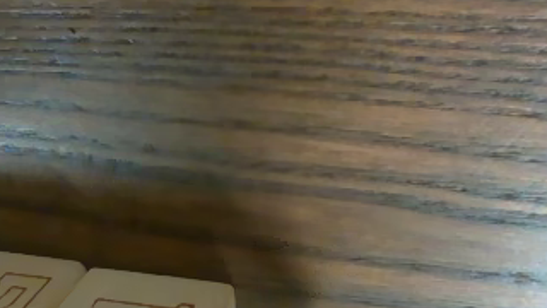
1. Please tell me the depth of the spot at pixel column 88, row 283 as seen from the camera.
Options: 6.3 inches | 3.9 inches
3.9 inches
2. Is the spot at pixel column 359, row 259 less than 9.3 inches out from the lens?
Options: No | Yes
Yes
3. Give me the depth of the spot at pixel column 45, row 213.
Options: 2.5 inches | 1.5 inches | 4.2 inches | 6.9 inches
4.2 inches
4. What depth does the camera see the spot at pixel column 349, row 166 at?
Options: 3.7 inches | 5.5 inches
3.7 inches
